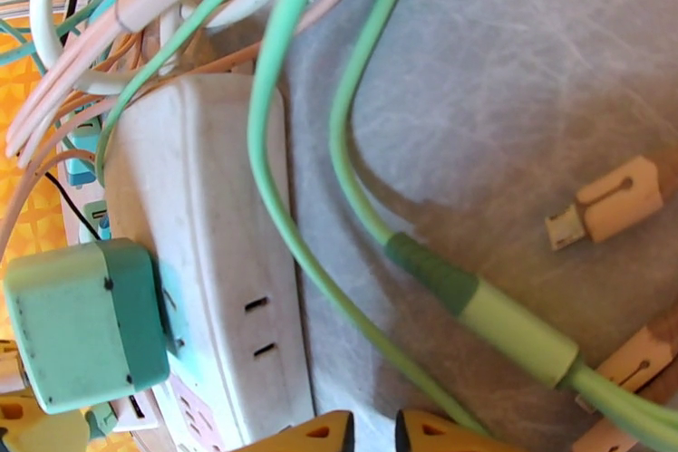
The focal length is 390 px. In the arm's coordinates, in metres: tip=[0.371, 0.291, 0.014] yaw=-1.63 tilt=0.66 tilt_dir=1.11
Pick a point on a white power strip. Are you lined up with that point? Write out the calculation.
White power strip: at (182, 196)
Where the gripper would land, going straight down: (391, 402)
Offset right in the image ≈ -0.034 m
Offset up in the image ≈ 0.056 m
Image right, in the arm's axes = (cos(yaw), sin(yaw)) = (cos(-1.63), sin(-1.63)) = (-0.059, -0.998)
Image up, in the arm's axes = (-sin(yaw), cos(yaw)) = (0.998, -0.059)
Move = offset right · image right + offset up · image up = -0.034 · (-0.059, -0.998) + 0.056 · (0.998, -0.059) = (0.058, 0.031) m
New position = tip + move = (0.371, 0.291) + (0.058, 0.031) = (0.429, 0.322) m
Distance to move = √(0.058² + 0.031²) = 0.066 m
Lined up (within 0.02 m)? 0.066 ≥ 0.02, so no
